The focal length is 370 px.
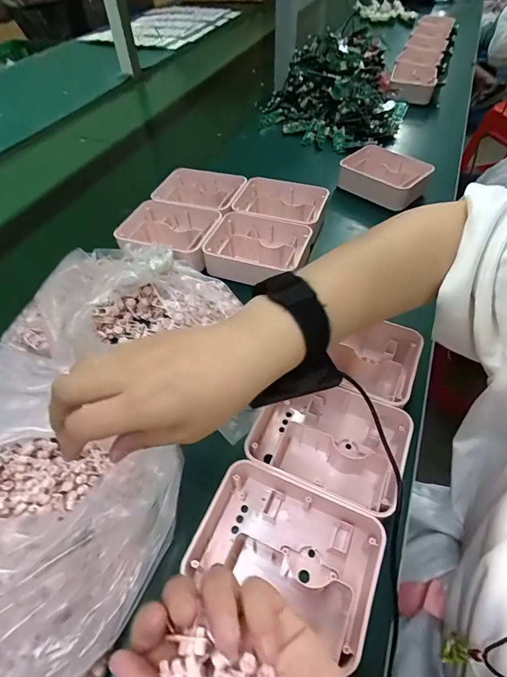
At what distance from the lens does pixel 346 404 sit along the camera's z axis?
0.36 meters

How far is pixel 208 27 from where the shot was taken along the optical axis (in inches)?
45.03

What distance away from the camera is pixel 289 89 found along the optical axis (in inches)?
31.64

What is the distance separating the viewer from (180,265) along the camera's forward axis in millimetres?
451

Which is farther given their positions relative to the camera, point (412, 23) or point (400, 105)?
point (412, 23)

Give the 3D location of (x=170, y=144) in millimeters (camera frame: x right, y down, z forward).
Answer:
(-261, -615, 1160)

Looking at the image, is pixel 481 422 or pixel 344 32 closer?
pixel 481 422

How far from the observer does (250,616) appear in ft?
0.54

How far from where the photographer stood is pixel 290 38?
76.7 centimetres

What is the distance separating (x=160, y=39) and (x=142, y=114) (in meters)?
0.25

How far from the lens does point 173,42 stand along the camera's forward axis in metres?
1.04

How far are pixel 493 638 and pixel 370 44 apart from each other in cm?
102.6

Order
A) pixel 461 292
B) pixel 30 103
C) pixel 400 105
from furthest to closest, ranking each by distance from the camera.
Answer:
pixel 30 103 > pixel 400 105 > pixel 461 292

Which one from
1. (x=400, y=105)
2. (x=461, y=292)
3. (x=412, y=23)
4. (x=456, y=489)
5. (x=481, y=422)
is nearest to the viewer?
(x=461, y=292)

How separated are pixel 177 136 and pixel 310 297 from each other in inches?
44.82

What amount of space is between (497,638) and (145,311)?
0.41 metres

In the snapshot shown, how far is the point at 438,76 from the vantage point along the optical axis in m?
0.83

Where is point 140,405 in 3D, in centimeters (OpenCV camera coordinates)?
(-6.0, 3.5, 19.4)

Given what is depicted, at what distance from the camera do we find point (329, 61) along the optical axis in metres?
0.77

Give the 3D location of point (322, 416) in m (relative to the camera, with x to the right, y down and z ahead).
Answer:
(0.070, 0.078, 0.371)

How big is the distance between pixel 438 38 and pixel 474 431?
1135 millimetres

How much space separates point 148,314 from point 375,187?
1.323ft

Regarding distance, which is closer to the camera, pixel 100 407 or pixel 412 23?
pixel 100 407
